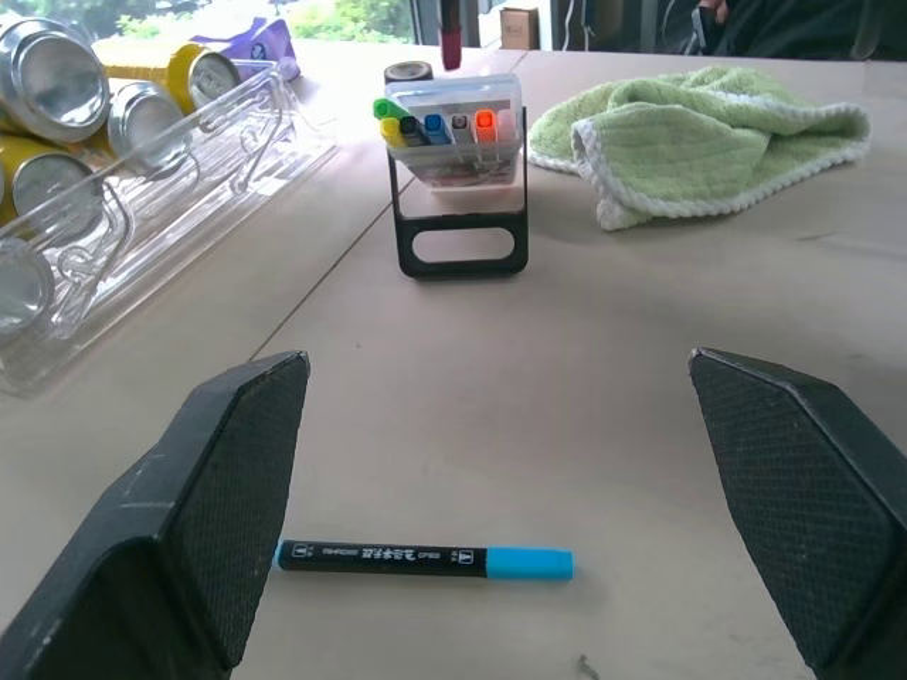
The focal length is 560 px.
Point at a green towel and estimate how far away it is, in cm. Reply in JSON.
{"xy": [710, 140], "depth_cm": 36.3}
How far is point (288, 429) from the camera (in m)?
0.090
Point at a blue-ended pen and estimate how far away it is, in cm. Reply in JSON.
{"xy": [294, 556], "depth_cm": 21.3}
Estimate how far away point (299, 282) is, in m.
0.356
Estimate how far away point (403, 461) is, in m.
0.247
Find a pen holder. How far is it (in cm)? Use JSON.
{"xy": [515, 220], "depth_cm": 33.1}
